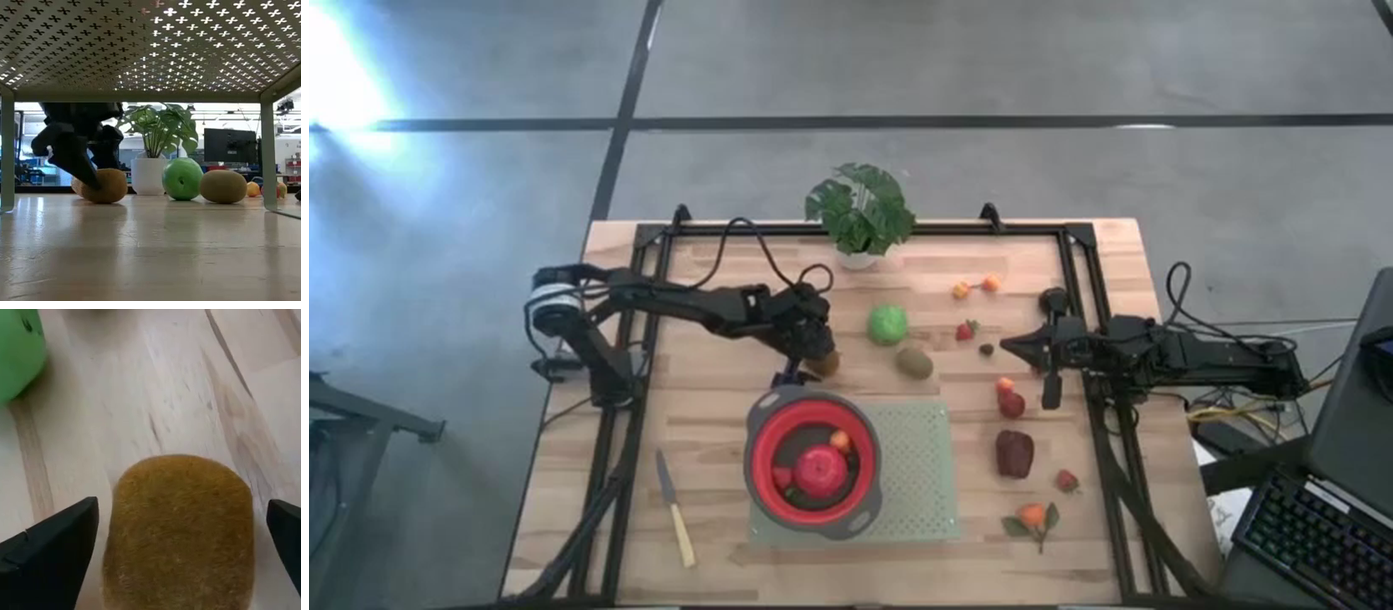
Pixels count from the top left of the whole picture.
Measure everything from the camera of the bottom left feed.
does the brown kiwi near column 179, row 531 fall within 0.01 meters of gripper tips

No

